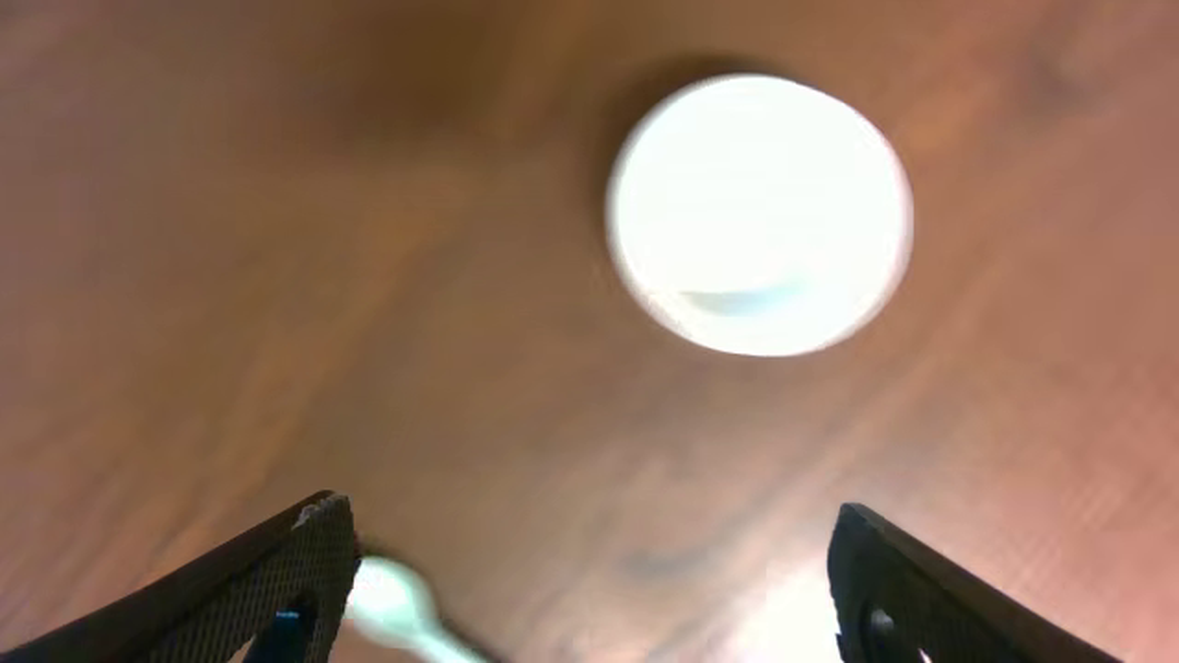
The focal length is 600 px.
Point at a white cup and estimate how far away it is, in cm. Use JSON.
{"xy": [759, 212], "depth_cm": 30.1}
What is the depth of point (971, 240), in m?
0.30
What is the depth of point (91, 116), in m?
0.32
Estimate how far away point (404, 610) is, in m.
0.30
